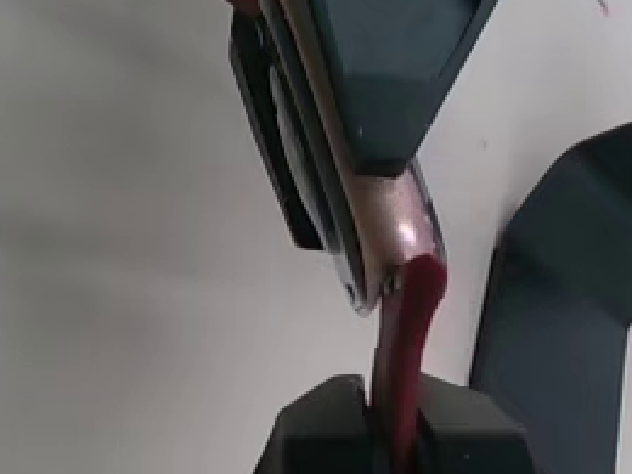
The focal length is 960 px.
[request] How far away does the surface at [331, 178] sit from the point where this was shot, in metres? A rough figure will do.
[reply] ~0.09m.
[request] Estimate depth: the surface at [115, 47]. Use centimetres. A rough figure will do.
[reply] ~18cm.
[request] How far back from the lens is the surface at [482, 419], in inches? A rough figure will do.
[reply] ~3in.
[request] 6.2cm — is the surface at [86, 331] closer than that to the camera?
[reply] Nope.
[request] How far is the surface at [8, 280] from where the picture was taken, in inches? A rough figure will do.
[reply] ~6in.
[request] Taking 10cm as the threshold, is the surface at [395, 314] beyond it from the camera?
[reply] Nope.
